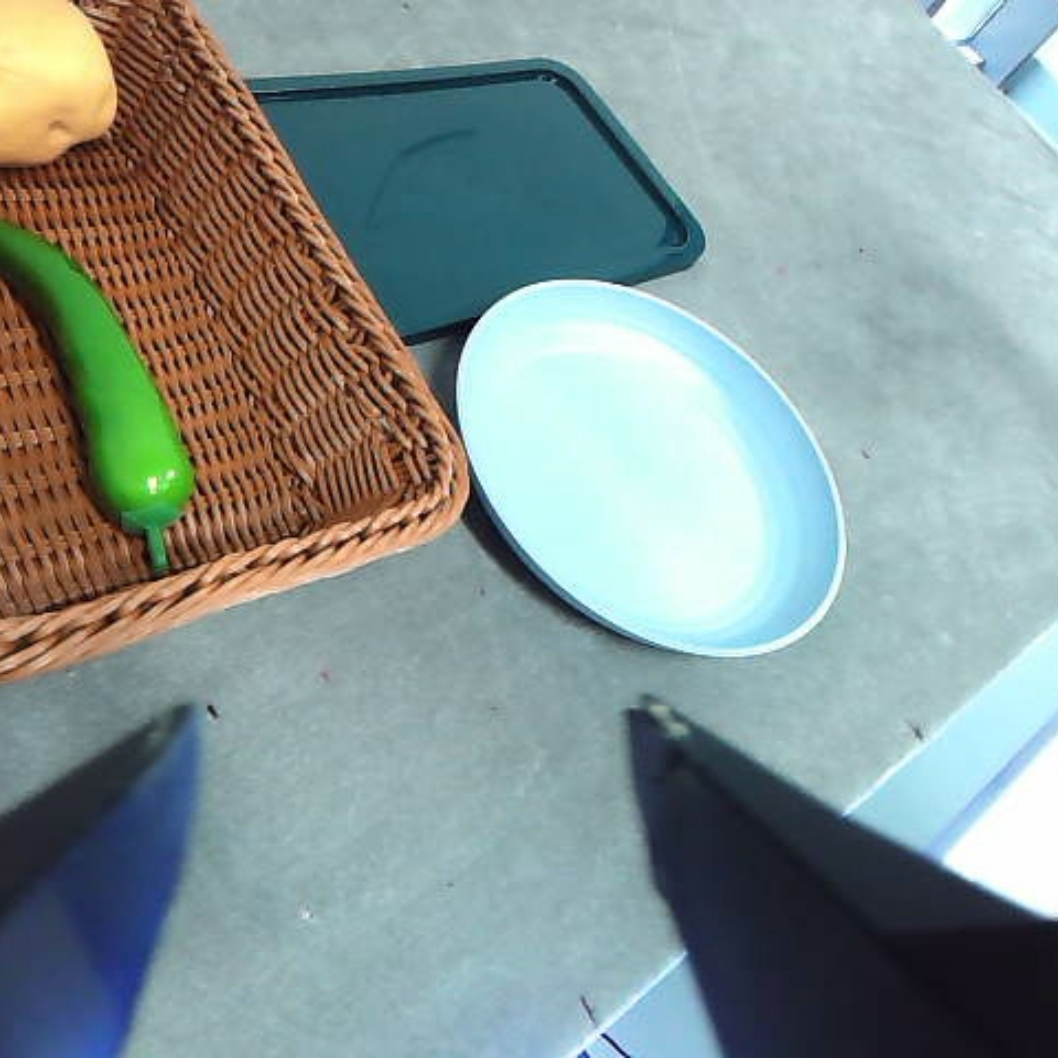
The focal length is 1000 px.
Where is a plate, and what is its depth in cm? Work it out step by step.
Position in the image: (649, 468)
Opposite edges: (489, 310), (808, 630)
Size in pixels = √((808 − 489)² + (630 − 310)²) = 452 px
Actual size ≈ 19.5 cm
Depth = focal length × actual size / size in pixels = 1000 × 19.5 / 452 = 43.1 cm
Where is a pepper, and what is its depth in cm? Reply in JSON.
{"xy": [144, 474], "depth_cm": 31.7}
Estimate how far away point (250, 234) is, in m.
0.400
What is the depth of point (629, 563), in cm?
43.5
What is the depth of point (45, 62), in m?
0.360
